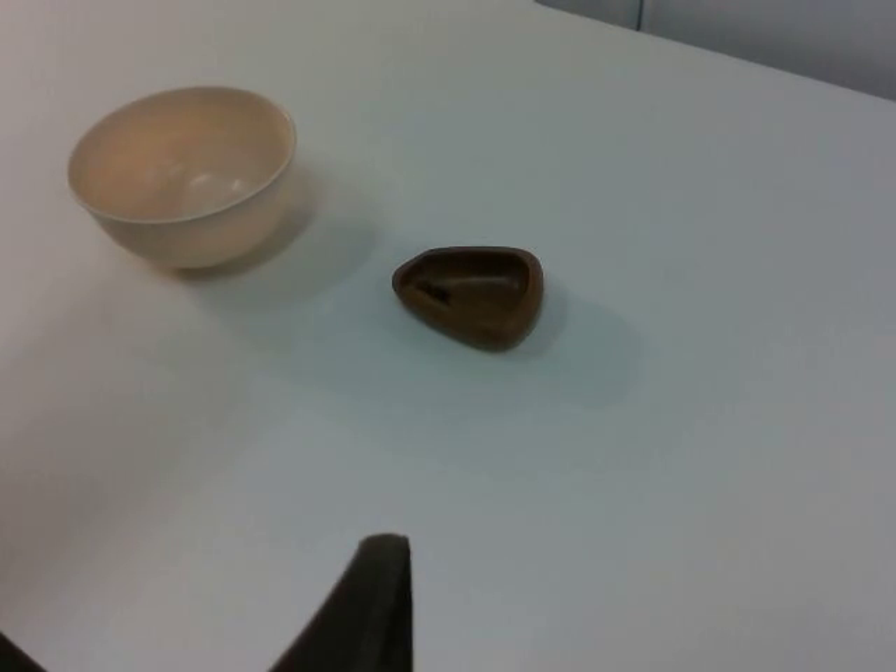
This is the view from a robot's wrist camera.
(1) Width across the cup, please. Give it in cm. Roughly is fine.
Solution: ~9 centimetres
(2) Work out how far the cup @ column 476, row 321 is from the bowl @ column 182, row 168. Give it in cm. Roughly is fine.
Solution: ~26 centimetres
